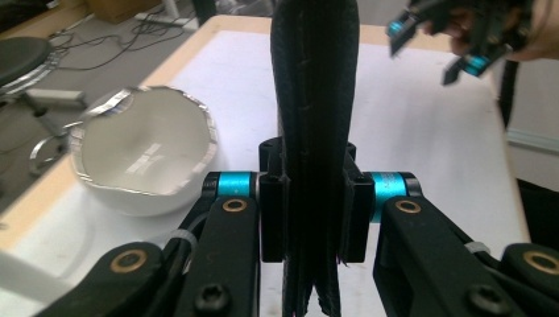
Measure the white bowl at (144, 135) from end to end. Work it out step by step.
Physical size ≈ 12.7 cm
Edge pixels: (143, 87), (143, 214)
Apparent size = 214 − 87 = 127 px
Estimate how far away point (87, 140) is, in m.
0.266
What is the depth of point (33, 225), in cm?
32.5
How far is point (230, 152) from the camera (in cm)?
37.9
